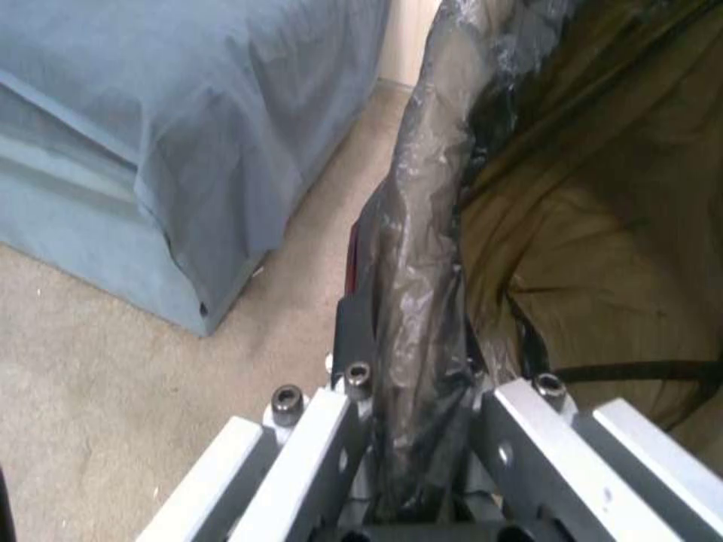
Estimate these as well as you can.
[request] The point at [169, 239] is how far from the camera, in cm?
[reply] 29.3
[request] Report the depth value at the plastic liner seen at [410, 302]. (Unit: cm)
[reply] 10.0
[request] The point at [147, 155] or the point at [279, 230]: which one is farther away from the camera?
[reply] point at [279, 230]
[request] How distant is the point at [169, 239] from the plastic liner seen at [410, 302], in cm?
[reply] 25.5
[request] Let me know the depth of the point at [112, 333]. (Unit: cm)
[reply] 47.8
[request] the depth at the point at [89, 70], in cm?
[reply] 27.7
[request] what depth is the point at [401, 35] at
(Unit: cm)
[reply] 93.6
